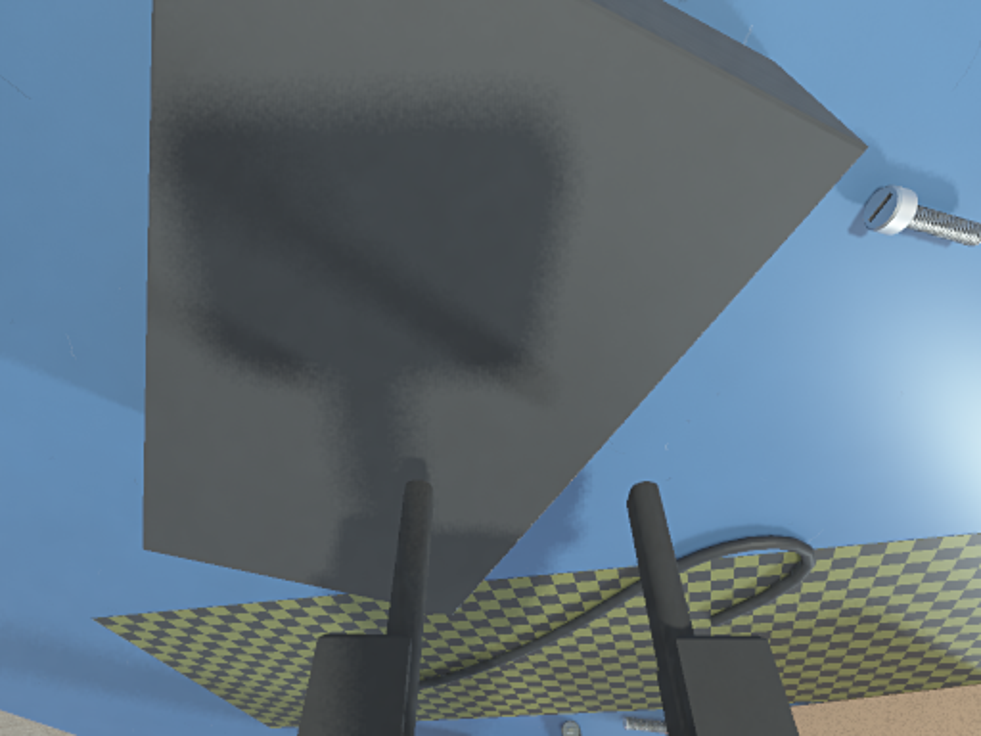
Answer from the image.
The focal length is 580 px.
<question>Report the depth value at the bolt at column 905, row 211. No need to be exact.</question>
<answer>14 cm</answer>
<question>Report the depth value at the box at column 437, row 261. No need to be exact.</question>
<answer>11 cm</answer>
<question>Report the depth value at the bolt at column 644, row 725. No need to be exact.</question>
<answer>42 cm</answer>
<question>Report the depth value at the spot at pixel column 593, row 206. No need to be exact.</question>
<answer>10 cm</answer>
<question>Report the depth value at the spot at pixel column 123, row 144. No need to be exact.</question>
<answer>14 cm</answer>
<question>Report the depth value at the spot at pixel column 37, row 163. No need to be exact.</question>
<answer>15 cm</answer>
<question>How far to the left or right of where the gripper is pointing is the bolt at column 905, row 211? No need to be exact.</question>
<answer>Right by 9 cm</answer>
